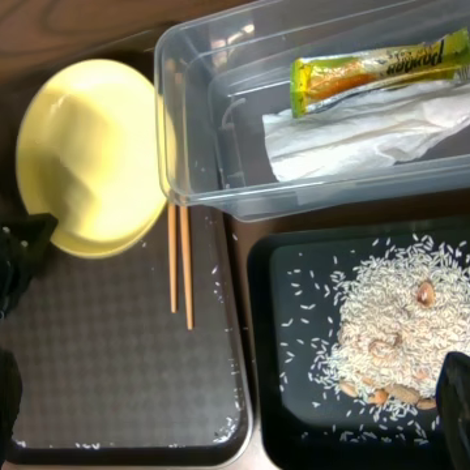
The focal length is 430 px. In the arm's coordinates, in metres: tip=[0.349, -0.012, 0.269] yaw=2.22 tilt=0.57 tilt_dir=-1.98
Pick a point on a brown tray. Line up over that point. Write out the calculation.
Brown tray: at (136, 400)
Going straight down, the gripper lands at: (323, 294)
Offset right in the picture ~ -0.176 m
Offset up in the picture ~ -0.106 m
Picture right, in the arm's axes = (cos(yaw), sin(yaw)) = (cos(2.22), sin(2.22)) = (-0.605, 0.797)
Picture up, in the arm's axes = (-sin(yaw), cos(yaw)) = (-0.797, -0.605)
Move = offset right * picture right + offset up * picture up = -0.176 * (-0.605, 0.797) + (-0.106) * (-0.797, -0.605) = (0.191, -0.076) m
Goal = tip + move = (0.349, -0.012) + (0.191, -0.076) = (0.540, -0.088) m
Distance to move = sqrt(0.191**2 + (-0.076)**2) = 0.206 m
Already lined up (within 0.02 m)? 0.206 >= 0.02, so no
